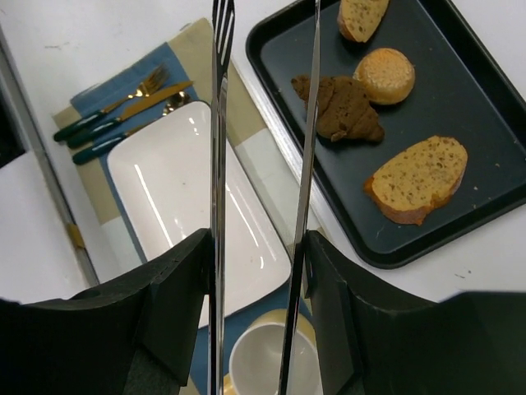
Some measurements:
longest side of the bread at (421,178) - 4.4 in
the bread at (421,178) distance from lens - 13.9 in
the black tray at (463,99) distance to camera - 14.9 in
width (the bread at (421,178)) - 2.9 in
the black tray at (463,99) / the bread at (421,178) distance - 4.6 in
